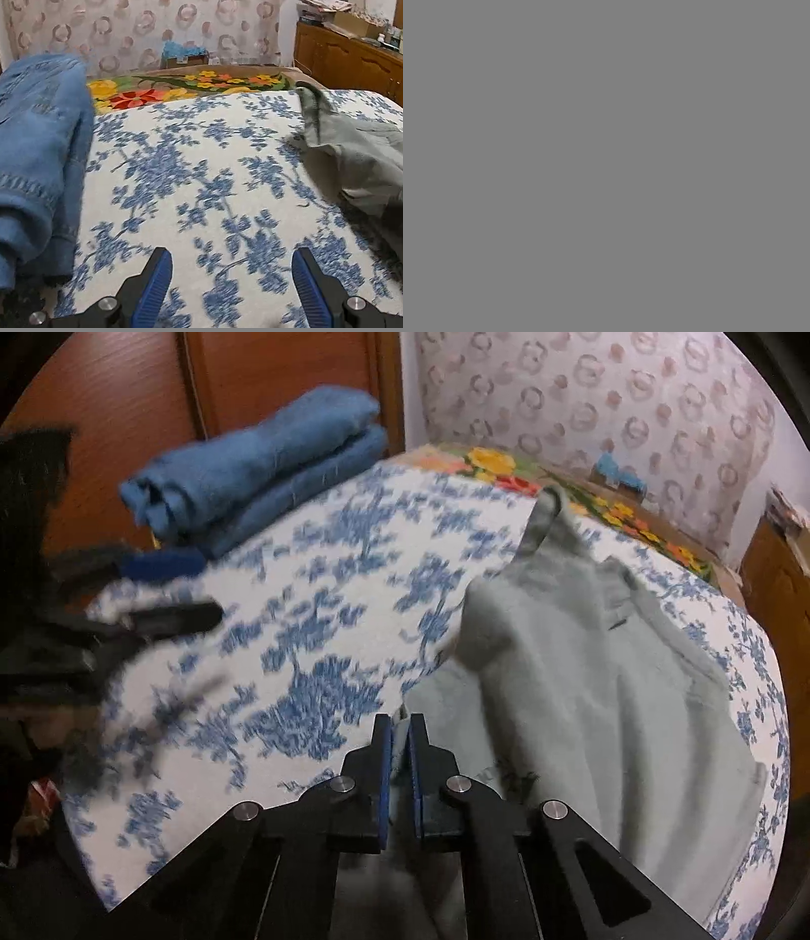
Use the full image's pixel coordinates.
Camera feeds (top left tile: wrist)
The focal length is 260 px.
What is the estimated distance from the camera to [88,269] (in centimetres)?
15.9

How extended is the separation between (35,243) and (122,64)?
6.546ft

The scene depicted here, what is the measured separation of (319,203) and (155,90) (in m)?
1.050

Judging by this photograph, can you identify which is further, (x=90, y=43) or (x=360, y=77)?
(x=90, y=43)

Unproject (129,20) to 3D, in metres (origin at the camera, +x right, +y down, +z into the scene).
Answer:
(-0.567, -1.080, 1.651)

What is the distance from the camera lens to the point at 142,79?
1.239m

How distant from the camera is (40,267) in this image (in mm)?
133

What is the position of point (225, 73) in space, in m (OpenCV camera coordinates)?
(0.119, -0.486, 1.299)

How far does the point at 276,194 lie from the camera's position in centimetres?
21.0

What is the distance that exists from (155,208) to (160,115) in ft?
0.520

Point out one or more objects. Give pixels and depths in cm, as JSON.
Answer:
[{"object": "wooden dresser", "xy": [393, 77], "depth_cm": 110.6}, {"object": "pants", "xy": [373, 152], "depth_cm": 18.8}]

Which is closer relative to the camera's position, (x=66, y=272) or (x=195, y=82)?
(x=66, y=272)

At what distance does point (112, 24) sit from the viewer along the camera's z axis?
5.364ft

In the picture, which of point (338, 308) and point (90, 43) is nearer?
point (338, 308)

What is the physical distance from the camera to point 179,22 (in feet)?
5.785

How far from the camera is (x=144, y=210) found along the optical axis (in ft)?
0.660

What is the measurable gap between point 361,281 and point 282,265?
61 millimetres

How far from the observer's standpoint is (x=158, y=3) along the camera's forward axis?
1633mm
